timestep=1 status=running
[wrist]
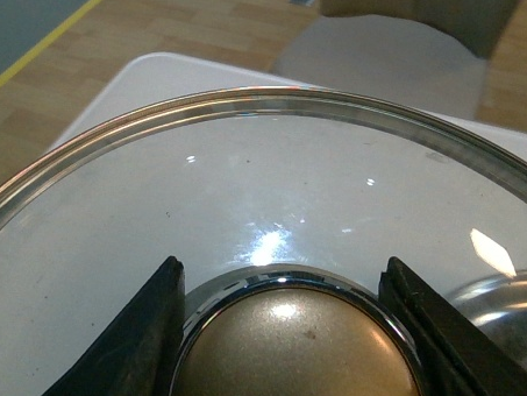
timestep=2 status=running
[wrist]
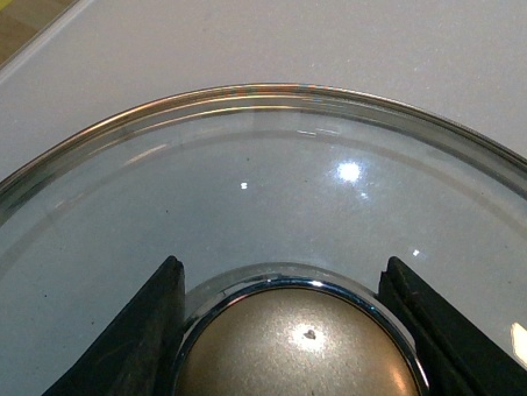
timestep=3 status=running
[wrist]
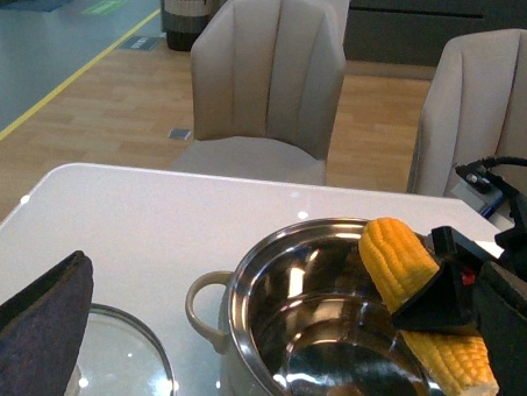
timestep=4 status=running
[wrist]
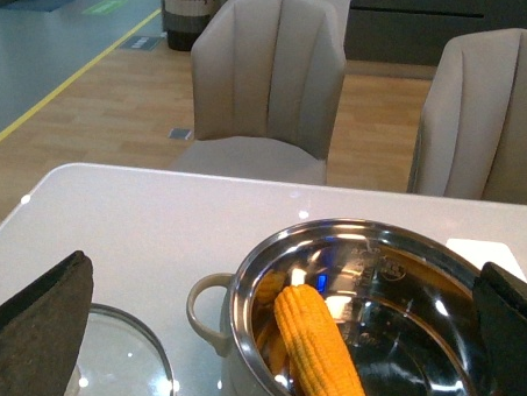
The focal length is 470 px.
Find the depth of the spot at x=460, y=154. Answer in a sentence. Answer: The estimated depth of the spot at x=460, y=154 from the camera is 116.7 centimetres.
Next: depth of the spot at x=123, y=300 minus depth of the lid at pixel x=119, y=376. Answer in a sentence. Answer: The camera's distance to the spot at x=123, y=300 is greater than its distance to the lid at pixel x=119, y=376 by 9.0 centimetres.
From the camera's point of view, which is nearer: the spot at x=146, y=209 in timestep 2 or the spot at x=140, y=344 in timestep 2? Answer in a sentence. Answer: Between the spot at x=146, y=209 in timestep 2 and the spot at x=140, y=344 in timestep 2, the one closer to the camera is the spot at x=140, y=344 in timestep 2.
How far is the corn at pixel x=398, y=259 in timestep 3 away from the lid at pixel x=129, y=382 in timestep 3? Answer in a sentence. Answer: distance from the corn at pixel x=398, y=259 in timestep 3 to the lid at pixel x=129, y=382 in timestep 3 is roughly 30.7 centimetres
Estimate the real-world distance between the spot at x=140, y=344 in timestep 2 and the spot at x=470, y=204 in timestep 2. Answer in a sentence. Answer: From the spot at x=140, y=344 in timestep 2 to the spot at x=470, y=204 in timestep 2 it is 13.9 centimetres.
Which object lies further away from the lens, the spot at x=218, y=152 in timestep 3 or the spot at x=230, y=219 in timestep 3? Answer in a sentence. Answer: Of the two, the spot at x=218, y=152 in timestep 3 and the spot at x=230, y=219 in timestep 3, the farther is the spot at x=218, y=152 in timestep 3.
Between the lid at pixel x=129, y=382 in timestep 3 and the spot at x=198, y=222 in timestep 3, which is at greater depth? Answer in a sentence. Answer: Comparing how far the lid at pixel x=129, y=382 in timestep 3 and the spot at x=198, y=222 in timestep 3 are from the camera, the farther is the spot at x=198, y=222 in timestep 3.
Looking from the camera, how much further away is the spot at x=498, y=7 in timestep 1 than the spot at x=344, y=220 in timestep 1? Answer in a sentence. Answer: Taking the spot at x=344, y=220 in timestep 1 as the reference, the spot at x=498, y=7 in timestep 1 is farther away by 84.5 centimetres.
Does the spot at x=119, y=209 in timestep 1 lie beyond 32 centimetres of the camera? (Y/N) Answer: N
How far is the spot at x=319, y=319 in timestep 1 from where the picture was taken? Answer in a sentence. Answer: The distance from the camera to the spot at x=319, y=319 in timestep 1 is 8.3 centimetres.
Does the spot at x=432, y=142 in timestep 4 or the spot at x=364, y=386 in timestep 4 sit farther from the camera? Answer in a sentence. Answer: Measured from the camera, the farther of the spot at x=432, y=142 in timestep 4 and the spot at x=364, y=386 in timestep 4 is the spot at x=432, y=142 in timestep 4.
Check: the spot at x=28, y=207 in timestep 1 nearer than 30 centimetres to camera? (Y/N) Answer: Y
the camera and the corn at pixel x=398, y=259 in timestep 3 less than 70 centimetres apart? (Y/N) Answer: Y
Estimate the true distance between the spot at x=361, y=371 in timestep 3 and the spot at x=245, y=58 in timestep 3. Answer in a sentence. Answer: The spot at x=361, y=371 in timestep 3 and the spot at x=245, y=58 in timestep 3 sit about 117.2 centimetres from each other.
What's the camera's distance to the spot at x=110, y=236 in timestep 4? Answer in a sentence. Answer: The depth of the spot at x=110, y=236 in timestep 4 is 67.2 centimetres.
